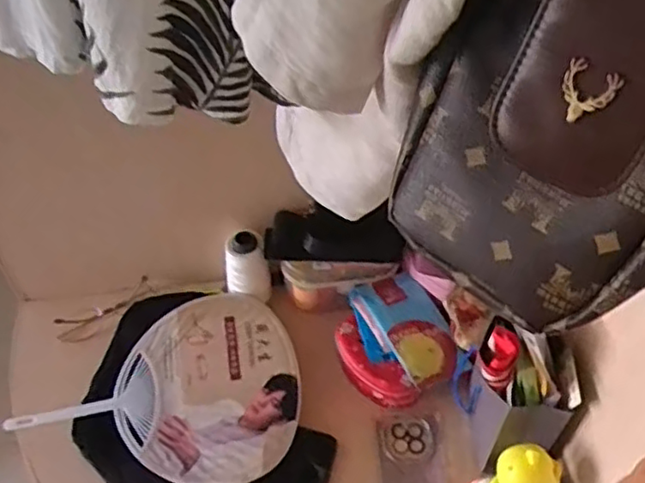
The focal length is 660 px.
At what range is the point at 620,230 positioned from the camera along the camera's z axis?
276 mm

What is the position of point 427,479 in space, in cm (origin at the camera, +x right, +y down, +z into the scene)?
(11.2, 25.2, 69.9)

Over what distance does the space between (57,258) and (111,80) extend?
68.2cm

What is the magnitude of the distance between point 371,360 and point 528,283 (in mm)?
454

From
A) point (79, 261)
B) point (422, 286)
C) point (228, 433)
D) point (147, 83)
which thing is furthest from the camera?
point (79, 261)

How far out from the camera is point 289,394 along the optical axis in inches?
28.27

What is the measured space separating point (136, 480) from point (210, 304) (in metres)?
0.213

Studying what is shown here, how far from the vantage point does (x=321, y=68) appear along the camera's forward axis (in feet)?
1.089

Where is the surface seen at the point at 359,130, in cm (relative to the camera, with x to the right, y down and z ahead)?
(2.4, -7.1, 42.2)

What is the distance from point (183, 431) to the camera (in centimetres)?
69.9

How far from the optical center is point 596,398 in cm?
59.3

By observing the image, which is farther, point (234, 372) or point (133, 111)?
point (234, 372)

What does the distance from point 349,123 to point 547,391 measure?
33.7 cm

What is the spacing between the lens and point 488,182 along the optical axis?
1.006 ft

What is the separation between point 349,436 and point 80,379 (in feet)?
1.099

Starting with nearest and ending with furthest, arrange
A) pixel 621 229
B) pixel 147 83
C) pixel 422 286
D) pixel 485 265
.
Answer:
pixel 621 229 → pixel 485 265 → pixel 147 83 → pixel 422 286

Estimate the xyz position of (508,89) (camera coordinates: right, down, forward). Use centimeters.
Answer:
(7.2, -5.9, 25.5)

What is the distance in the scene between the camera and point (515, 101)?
0.256 meters

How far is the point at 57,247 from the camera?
1021 mm

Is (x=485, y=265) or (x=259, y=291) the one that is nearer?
(x=485, y=265)

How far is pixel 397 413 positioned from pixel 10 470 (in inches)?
49.70

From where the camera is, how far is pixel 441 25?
27.7cm

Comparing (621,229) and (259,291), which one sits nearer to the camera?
(621,229)
